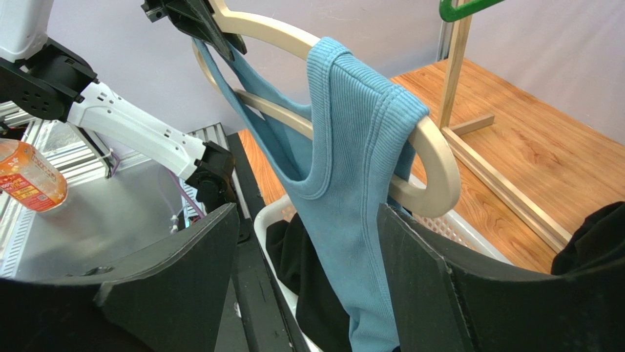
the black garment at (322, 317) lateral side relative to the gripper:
Right
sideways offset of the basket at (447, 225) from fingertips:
Right: 20.5 centimeters
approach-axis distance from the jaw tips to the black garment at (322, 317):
2.2 centimeters
